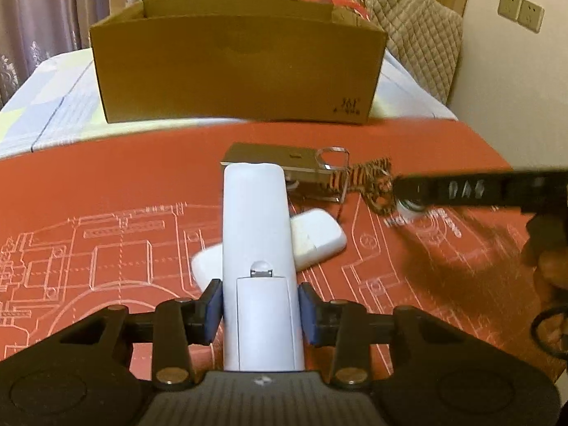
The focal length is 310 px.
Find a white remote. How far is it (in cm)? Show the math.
Location: (260, 256)
Edges: (222, 268), (295, 266)
Span in pixels = sqrt((295 - 222)**2 + (268 - 266)**2) = 73 px
True span ~ 3.6 cm
Distance from the camera = focal length * true span / span in pixels = 310 * 3.6 / 73 = 15.3 cm
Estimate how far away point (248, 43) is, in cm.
28.6
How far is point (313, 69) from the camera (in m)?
0.314
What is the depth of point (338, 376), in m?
0.061
